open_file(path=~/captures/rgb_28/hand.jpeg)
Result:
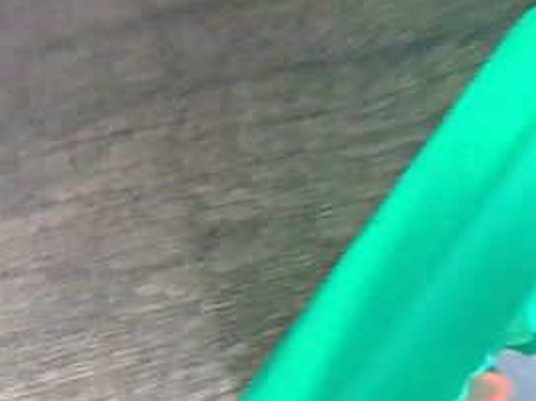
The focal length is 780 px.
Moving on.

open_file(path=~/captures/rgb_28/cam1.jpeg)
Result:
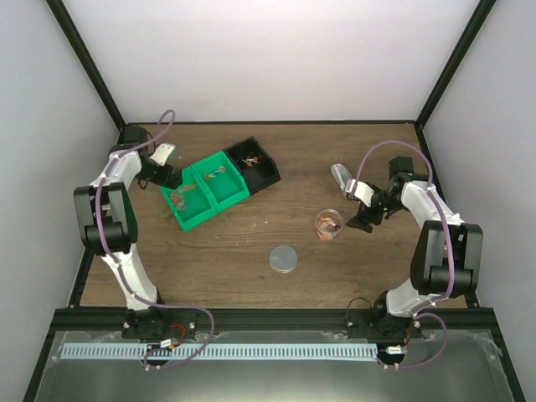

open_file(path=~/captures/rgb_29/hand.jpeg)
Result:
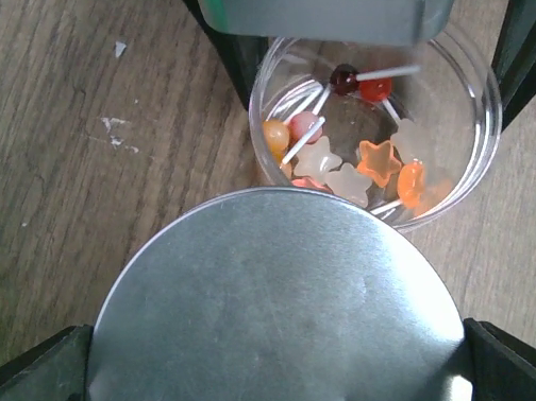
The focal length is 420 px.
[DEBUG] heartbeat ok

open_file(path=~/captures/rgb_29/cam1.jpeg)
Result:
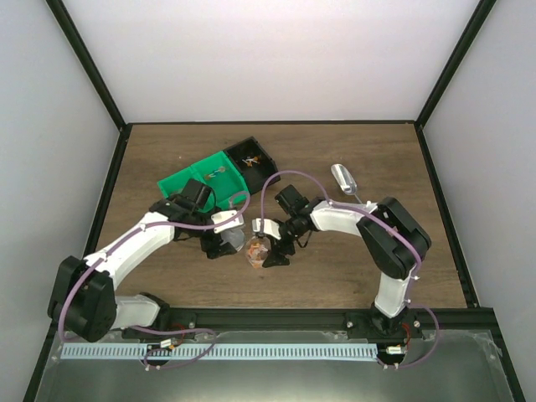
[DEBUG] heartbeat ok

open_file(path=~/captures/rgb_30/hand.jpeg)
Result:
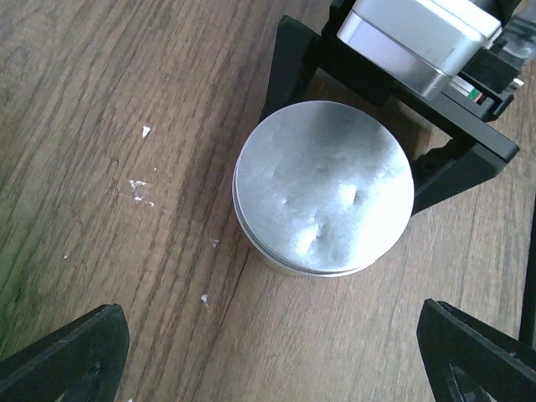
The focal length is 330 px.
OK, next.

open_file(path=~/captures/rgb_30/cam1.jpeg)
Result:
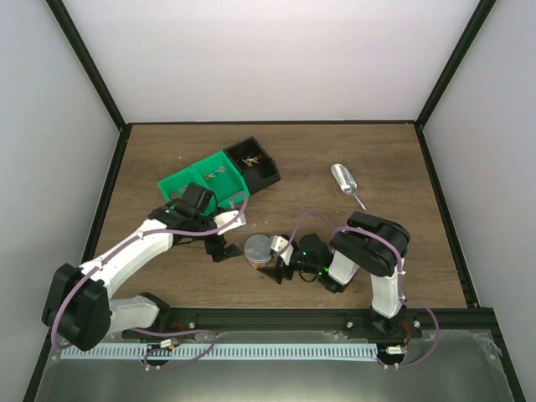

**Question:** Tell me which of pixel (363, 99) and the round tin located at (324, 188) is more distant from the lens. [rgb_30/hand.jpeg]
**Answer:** The farther one is pixel (363, 99).

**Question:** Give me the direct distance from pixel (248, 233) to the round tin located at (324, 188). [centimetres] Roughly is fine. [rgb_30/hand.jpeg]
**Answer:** Just about 4 centimeters.

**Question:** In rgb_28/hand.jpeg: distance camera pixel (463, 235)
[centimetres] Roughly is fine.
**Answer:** It's 9 centimeters away.

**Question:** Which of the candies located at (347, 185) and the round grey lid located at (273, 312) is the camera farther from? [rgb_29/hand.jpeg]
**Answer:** The candies is further away.

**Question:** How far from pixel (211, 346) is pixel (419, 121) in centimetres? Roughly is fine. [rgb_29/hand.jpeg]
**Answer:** About 16 centimeters apart.

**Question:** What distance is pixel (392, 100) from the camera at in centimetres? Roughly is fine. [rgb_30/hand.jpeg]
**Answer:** Roughly 24 centimeters.

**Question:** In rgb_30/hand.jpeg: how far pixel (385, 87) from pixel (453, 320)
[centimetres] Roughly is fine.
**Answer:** Approximately 16 centimeters.

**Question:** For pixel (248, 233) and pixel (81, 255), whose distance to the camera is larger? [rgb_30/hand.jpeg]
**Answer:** Pixel (81, 255).

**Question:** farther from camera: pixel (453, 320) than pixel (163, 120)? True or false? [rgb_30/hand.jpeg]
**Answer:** false

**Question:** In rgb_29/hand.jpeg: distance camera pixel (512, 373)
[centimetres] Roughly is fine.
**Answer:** It's 7 centimeters away.

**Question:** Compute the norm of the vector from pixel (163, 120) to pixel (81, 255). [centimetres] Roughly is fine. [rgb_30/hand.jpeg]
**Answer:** 10 centimeters or so.

